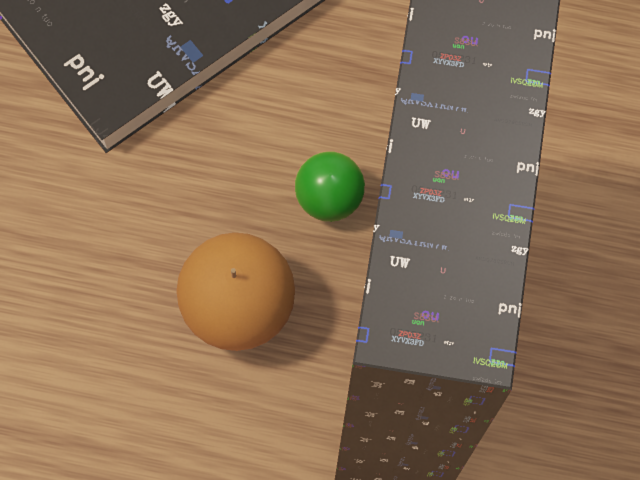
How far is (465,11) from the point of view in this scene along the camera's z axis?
0.574 metres

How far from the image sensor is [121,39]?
0.894 meters

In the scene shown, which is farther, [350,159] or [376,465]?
[350,159]

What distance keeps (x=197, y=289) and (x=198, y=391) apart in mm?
69

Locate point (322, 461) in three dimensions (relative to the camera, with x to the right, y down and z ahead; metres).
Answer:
(0.001, 0.122, 0.841)

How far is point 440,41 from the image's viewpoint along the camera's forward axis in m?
0.570

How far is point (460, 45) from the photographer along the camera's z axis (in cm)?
57.0

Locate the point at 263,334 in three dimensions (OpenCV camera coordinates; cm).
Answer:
(-3.0, 5.1, 82.2)

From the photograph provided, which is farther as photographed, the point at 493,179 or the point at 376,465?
the point at 376,465

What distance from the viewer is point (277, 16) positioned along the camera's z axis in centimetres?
90.0

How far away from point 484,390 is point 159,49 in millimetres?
419

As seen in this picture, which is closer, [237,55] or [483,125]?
[483,125]

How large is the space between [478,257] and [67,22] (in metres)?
0.429

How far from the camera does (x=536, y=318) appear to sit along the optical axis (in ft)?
2.849

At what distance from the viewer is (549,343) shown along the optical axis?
2.835 ft

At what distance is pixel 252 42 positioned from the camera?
91.0 cm

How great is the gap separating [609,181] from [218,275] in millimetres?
244
